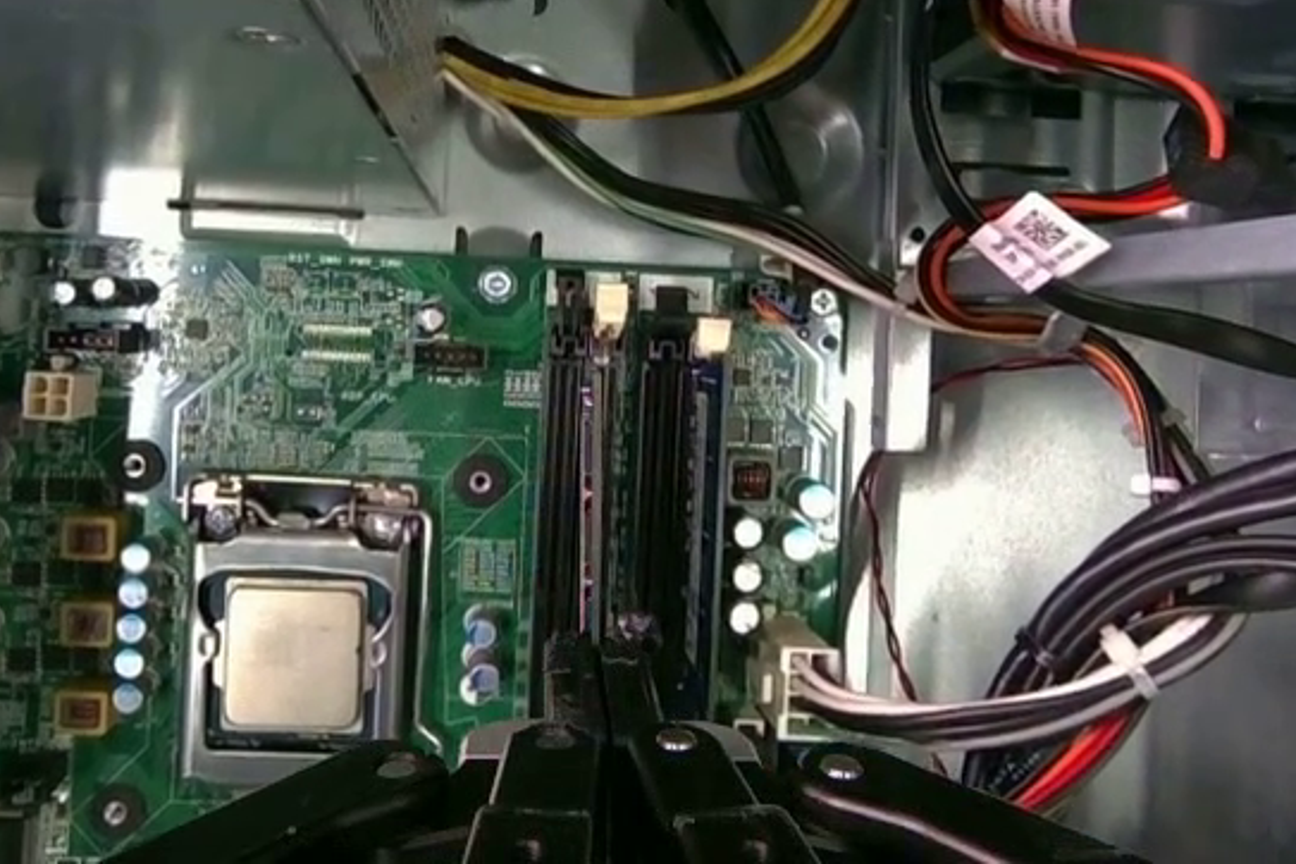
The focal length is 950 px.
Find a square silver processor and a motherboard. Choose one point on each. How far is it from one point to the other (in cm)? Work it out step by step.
Square silver processor: pixel (289, 671), depth ≈ 20.0 cm
Motherboard: pixel (156, 523), depth ≈ 20.4 cm
Difference in the image plane ≈ 4.3 cm
Depth difference = 20.4 − 20.0 = 0.4 cm
Total distance = √(difference in the image plane² + depth difference²) = √(4.3² + 0.4²) = 4.3 cm
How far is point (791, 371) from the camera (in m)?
0.211
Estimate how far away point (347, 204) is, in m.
0.198
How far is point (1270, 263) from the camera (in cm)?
10.8
